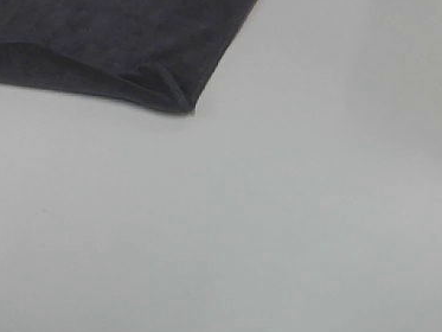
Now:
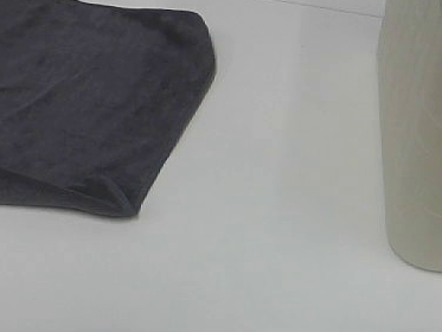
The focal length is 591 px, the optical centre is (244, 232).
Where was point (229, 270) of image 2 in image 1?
[285, 178]
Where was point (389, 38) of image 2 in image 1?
out of view
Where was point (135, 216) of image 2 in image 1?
[191, 112]
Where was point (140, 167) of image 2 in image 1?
[198, 56]
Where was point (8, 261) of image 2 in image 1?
[60, 152]
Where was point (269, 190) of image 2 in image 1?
[337, 90]
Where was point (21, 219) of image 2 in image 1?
[73, 108]
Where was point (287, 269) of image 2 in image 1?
[348, 181]
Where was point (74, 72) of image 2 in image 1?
out of view
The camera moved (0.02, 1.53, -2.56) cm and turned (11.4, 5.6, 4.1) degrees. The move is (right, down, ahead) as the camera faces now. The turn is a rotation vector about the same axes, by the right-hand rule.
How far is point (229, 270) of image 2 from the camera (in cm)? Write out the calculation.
Match in image 1: (285, 178)
Lens distortion: small
Corrected for the turn = (285, 178) rotated by (-11.4, -5.6, -4.1) degrees = (227, 295)
Disparity in y = 295 − 270 = 25 px
Pixels from centre = 295 − 232 = 63 px
Depth = (focal length × move down − pixels from centre × move ahead) ÷ disparity = (591 × 1.53 − 63 × (-2.56)) ÷ 25 = (904.23 − (-161.28)) ÷ 25 = 1065.51 ÷ 25 = 42.6 cm
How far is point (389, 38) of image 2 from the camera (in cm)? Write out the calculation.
Match in image 1: out of view, so can't triangulate
Depth by eye ≈ 54.0 cm
